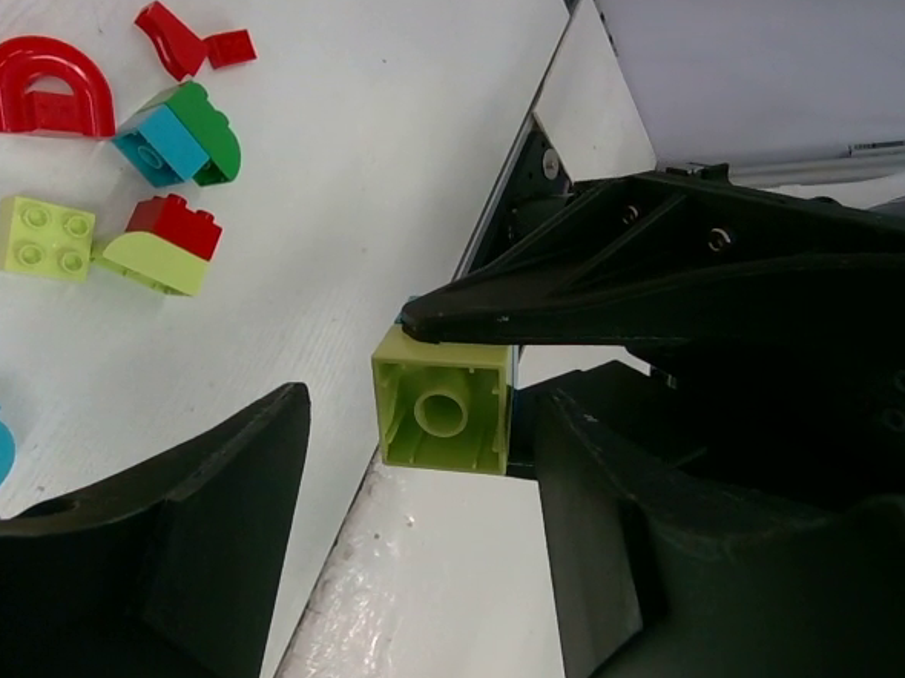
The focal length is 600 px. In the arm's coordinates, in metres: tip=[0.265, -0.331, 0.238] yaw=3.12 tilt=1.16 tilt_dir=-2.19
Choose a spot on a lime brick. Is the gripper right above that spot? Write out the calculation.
Lime brick: pixel (42, 240)
Spot straight below the gripper: (418, 398)
Error right in the picture ≈ -0.021 m
Error up in the picture ≈ 0.052 m
Picture right, in the arm's axes = (cos(yaw), sin(yaw)) = (cos(3.12), sin(3.12)) = (-1.000, 0.022)
Picture up, in the arm's axes = (-sin(yaw), cos(yaw)) = (-0.022, -1.000)
Move = error right × picture right + error up × picture up = -0.021 × (-1.000, 0.022) + 0.052 × (-0.022, -1.000) = (0.020, -0.052) m
Target = tip + move = (0.265, -0.331) + (0.020, -0.052) = (0.285, -0.383) m
Length of the move = √(0.020² + (-0.052)²) = 0.056 m
Lined up (within 0.02 m)? 0.056 ≥ 0.02, so no
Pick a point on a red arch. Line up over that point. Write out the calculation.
Red arch: pixel (19, 60)
Spot straight below the gripper: (418, 398)
Error right in the picture ≈ -0.029 m
Error up in the picture ≈ 0.124 m
Picture right, in the arm's axes = (cos(yaw), sin(yaw)) = (cos(3.12), sin(3.12)) = (-1.000, 0.022)
Picture up, in the arm's axes = (-sin(yaw), cos(yaw)) = (-0.022, -1.000)
Move = error right × picture right + error up × picture up = -0.029 × (-1.000, 0.022) + 0.124 × (-0.022, -1.000) = (0.026, -0.125) m
Target = tip + move = (0.265, -0.331) + (0.026, -0.125) = (0.291, -0.456) m
Length of the move = √(0.026² + (-0.125)²) = 0.128 m
Lined up before moving (within 0.02 m)? 0.128 ≥ 0.02, so no
